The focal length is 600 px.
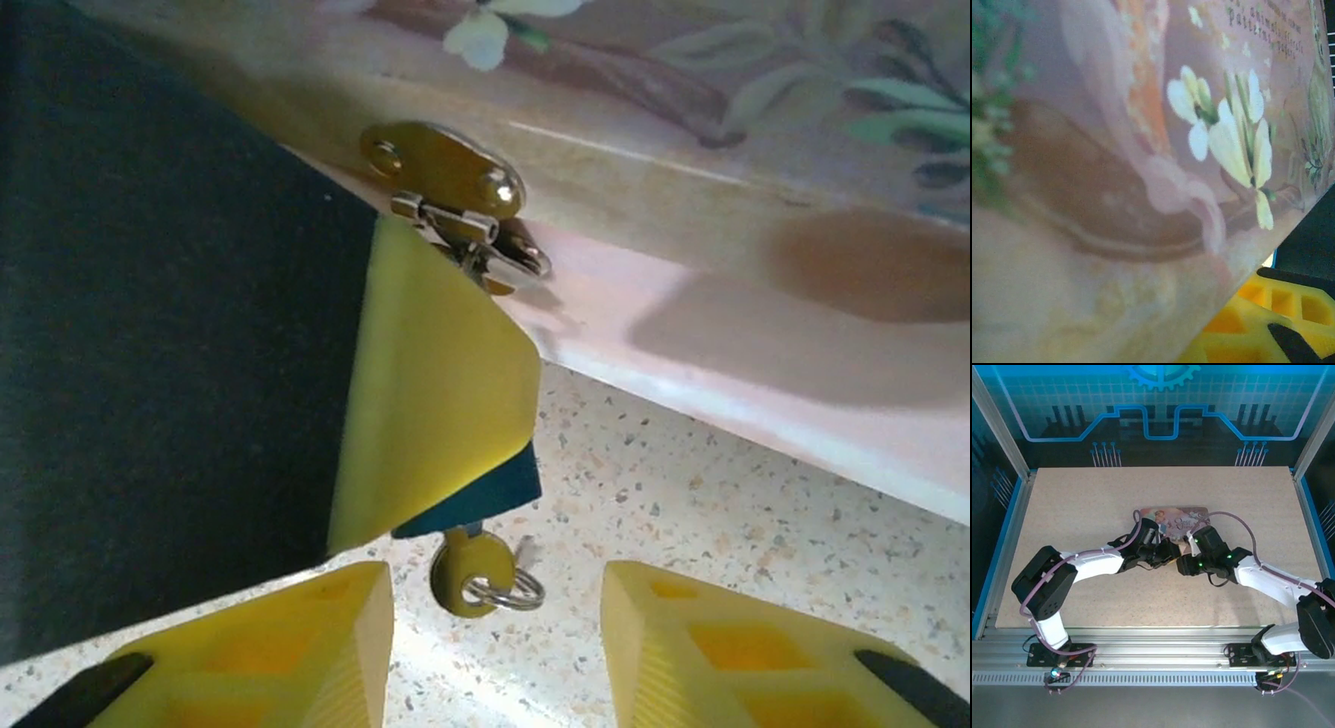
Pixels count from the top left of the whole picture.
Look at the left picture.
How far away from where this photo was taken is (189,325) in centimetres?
5.3

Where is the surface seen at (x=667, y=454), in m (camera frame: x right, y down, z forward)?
(0.052, 0.024, 0.169)

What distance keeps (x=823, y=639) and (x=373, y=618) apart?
5.6 cm

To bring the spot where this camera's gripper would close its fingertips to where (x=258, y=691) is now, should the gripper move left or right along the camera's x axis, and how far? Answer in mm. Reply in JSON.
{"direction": "left", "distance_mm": 24}

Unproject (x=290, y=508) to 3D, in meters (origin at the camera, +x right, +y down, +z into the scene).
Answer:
(-0.019, 0.014, 0.058)

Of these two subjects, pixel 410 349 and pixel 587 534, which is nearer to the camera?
pixel 410 349

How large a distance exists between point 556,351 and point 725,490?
6.8 cm

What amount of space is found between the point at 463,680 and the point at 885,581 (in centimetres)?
12.0

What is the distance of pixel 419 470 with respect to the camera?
66mm

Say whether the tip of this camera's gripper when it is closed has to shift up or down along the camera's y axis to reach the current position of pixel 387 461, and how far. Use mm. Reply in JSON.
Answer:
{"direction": "up", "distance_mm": 25}

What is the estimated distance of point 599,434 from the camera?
0.18 meters

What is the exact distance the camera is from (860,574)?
0.15 meters

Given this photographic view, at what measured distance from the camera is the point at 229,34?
0.251 feet

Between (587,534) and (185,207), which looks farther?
(587,534)

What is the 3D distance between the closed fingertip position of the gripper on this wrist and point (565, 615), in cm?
9.0

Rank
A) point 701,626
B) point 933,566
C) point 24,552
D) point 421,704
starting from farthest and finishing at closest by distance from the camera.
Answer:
point 421,704 > point 933,566 > point 701,626 > point 24,552

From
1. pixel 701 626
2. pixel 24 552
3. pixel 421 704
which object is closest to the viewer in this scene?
pixel 24 552

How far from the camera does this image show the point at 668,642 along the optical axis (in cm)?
6.6

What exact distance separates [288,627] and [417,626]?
123 millimetres

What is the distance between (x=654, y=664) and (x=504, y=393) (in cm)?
3.7

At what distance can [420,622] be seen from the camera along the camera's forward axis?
0.18 metres

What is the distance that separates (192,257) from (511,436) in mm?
48

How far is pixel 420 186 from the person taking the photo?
3.29 inches

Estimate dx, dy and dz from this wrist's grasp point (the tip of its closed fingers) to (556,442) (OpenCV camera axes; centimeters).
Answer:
(2.0, -1.3, 8.6)

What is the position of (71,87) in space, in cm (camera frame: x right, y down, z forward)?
(-3.4, -2.3, 4.8)

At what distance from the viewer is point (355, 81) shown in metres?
0.07

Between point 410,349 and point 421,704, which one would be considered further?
point 421,704
